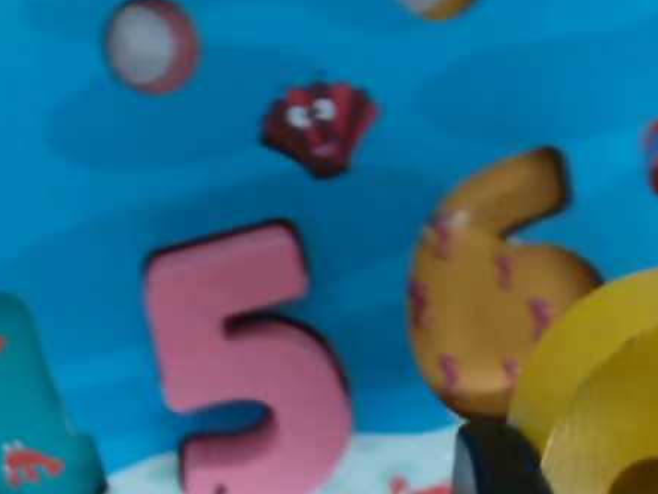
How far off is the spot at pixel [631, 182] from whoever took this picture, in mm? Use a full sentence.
The spot at pixel [631, 182] appears at a camera distance of 134 millimeters.
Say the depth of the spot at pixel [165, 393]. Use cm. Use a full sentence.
The camera sees the spot at pixel [165, 393] at a depth of 12.2 centimeters.
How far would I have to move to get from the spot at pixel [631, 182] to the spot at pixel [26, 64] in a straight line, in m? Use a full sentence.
The Euclidean distance from the spot at pixel [631, 182] to the spot at pixel [26, 64] measures 0.086 meters.
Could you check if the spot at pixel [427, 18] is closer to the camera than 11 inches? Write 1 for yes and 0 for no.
1
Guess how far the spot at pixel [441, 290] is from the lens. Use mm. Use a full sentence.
Along the camera's viewing axis, the spot at pixel [441, 290] is 132 millimeters out.
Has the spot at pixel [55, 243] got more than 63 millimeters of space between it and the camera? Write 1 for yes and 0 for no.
1
